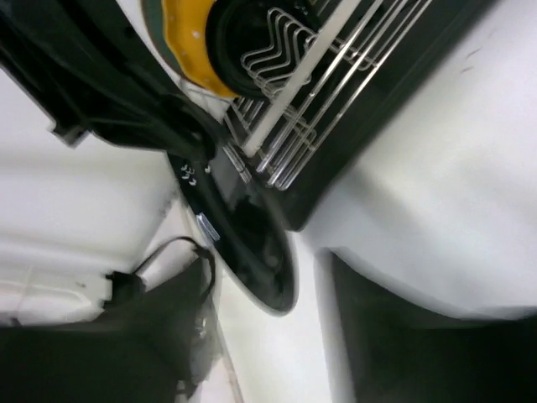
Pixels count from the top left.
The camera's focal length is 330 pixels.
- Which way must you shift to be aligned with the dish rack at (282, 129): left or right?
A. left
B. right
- B
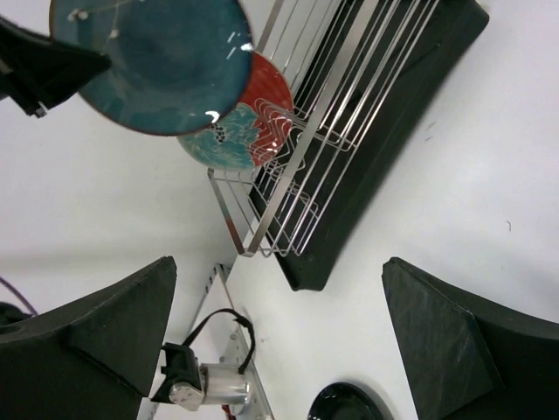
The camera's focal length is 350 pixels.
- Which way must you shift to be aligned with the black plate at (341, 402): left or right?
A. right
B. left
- A
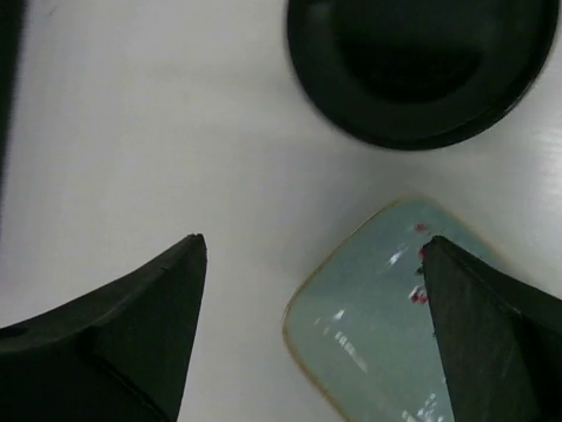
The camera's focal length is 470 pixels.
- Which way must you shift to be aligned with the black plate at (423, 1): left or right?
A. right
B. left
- A
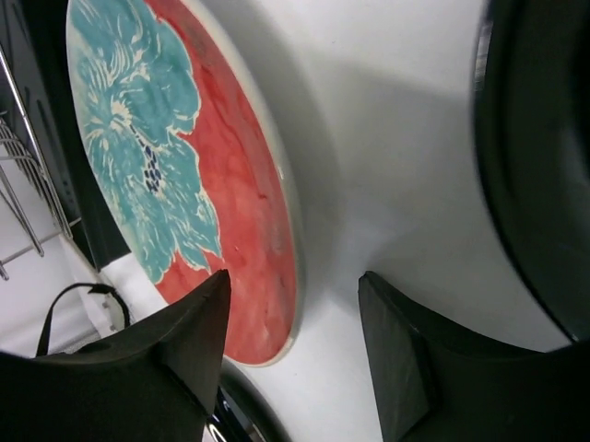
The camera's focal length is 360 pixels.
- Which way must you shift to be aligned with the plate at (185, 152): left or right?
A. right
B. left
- B
